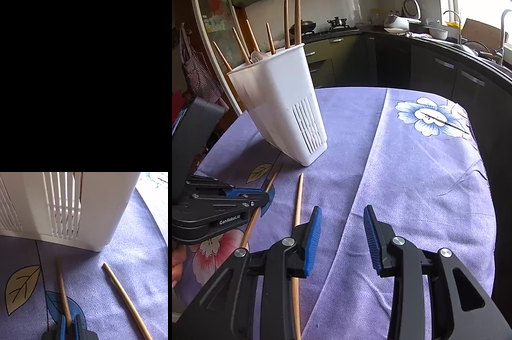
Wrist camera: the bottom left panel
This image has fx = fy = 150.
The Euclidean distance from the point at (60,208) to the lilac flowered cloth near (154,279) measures 118 millimeters.
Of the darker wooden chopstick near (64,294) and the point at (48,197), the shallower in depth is the point at (48,197).
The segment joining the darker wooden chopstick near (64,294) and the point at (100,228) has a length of 66 millimeters.
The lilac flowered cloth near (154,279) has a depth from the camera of 147 millimeters.
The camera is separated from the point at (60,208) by 103 millimeters.
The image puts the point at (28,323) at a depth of 115 millimeters.
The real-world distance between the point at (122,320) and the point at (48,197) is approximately 119 millimeters.
